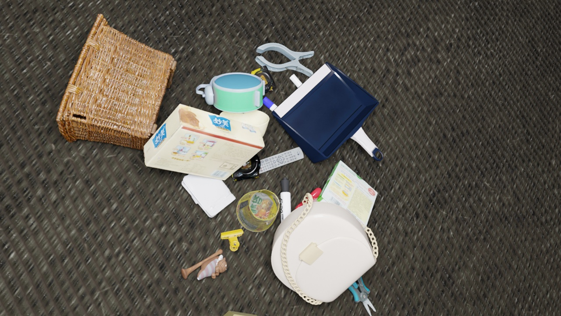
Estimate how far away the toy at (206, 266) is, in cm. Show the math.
Endpoints: (184, 278), (224, 257)
True span ≈ 10.1 cm
Apparent span = √((224 − 184)² + (278 − 257)²) = 45 px
Focal length ≈ 400 px
Distance = focal length × true span / apparent span = 400 × 10.1 / 45 = 89.8 cm
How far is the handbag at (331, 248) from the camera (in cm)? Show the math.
Endpoints: (285, 217), (360, 277)
True span ≈ 21.4 cm
Apparent span = √((360 − 285)² + (277 − 217)²) = 96 px
Distance = focal length × true span / apparent span = 400 × 21.4 / 96 = 89.2 cm
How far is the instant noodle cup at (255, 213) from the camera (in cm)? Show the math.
Endpoints: (236, 210), (279, 210)
True span ≈ 9.8 cm
Apparent span = 279 − 236 = 43 px
Distance = focal length × true span / apparent span = 400 × 9.8 / 43 = 91.2 cm
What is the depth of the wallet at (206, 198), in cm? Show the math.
Endpoints: (185, 175), (217, 214)
True span ≈ 11.8 cm
Apparent span = √((217 − 185)² + (214 − 175)²) = 50 px
Distance = focal length × true span / apparent span = 400 × 11.8 / 50 = 94.4 cm
